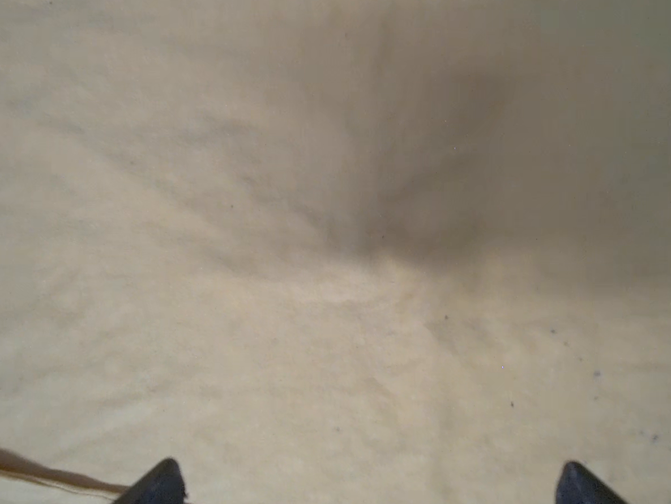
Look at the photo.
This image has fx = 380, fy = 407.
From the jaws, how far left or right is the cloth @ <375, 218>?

Looks like 0.4 centimetres to the left.

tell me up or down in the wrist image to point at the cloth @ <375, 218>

Up, in the camera frame.

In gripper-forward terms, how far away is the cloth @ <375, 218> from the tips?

About 8.7 centimetres along the axis.

